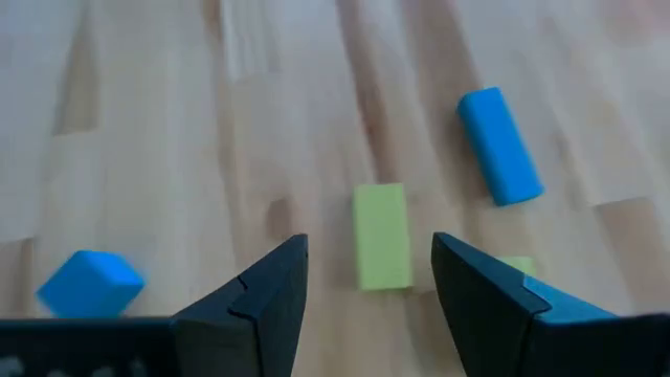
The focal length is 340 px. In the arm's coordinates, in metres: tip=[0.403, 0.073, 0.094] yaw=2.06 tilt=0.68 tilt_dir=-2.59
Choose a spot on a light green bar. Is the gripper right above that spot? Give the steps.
Light green bar: pixel (381, 236)
Going straight down, the gripper lands at: (365, 271)
Offset right in the image ~ 0.009 m
Offset up in the image ~ 0.020 m
Image right, in the arm's axes = (cos(yaw), sin(yaw)) = (cos(2.06), sin(2.06)) = (-0.470, 0.883)
Image up, in the arm's axes = (-sin(yaw), cos(yaw)) = (-0.883, -0.470)
Move = offset right * image right + offset up * image up = 0.009 * (-0.470, 0.883) + 0.020 * (-0.883, -0.470) = (-0.022, -0.001) m
Goal = tip + move = (0.403, 0.073) + (-0.022, -0.001) = (0.381, 0.072) m
Length of the move = sqrt((-0.022)**2 + (-0.001)**2) = 0.022 m
Lined up (within 0.02 m)? 0.022 >= 0.02, so no
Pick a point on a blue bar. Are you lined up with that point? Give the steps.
Blue bar: pixel (500, 146)
Going straight down, the gripper lands at: (365, 271)
Offset right in the image ~ 0.084 m
Offset up in the image ~ 0.074 m
Image right, in the arm's axes = (cos(yaw), sin(yaw)) = (cos(2.06), sin(2.06)) = (-0.470, 0.883)
Image up, in the arm's axes = (-sin(yaw), cos(yaw)) = (-0.883, -0.470)
Move = offset right * image right + offset up * image up = 0.084 * (-0.470, 0.883) + 0.074 * (-0.883, -0.470) = (-0.105, 0.039) m
Goal = tip + move = (0.403, 0.073) + (-0.105, 0.039) = (0.298, 0.112) m
Length of the move = sqrt((-0.105)**2 + 0.039**2) = 0.112 m
Lined up (within 0.02 m)? 0.112 >= 0.02, so no
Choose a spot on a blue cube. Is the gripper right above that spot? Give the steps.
Blue cube: pixel (90, 283)
Going straight down, the gripper lands at: (365, 271)
Offset right in the image ~ -0.145 m
Offset up in the image ~ -0.009 m
Image right, in the arm's axes = (cos(yaw), sin(yaw)) = (cos(2.06), sin(2.06)) = (-0.470, 0.883)
Image up, in the arm's axes = (-sin(yaw), cos(yaw)) = (-0.883, -0.470)
Move = offset right * image right + offset up * image up = -0.145 * (-0.470, 0.883) + (-0.009) * (-0.883, -0.470) = (0.076, -0.124) m
Goal = tip + move = (0.403, 0.073) + (0.076, -0.124) = (0.479, -0.051) m
Length of the move = sqrt(0.076**2 + (-0.124)**2) = 0.145 m
Lined up (within 0.02 m)? 0.145 >= 0.02, so no
